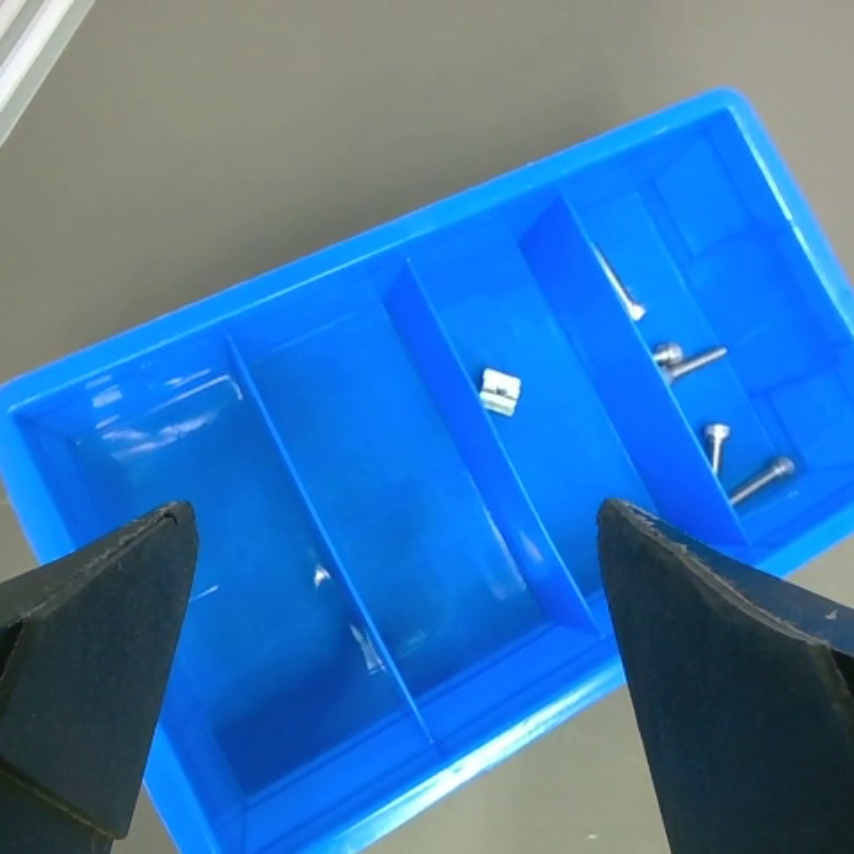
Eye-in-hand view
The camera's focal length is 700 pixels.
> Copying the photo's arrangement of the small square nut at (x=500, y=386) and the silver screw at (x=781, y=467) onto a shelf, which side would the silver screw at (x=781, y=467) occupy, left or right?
right
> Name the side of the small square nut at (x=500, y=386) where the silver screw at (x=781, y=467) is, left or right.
right
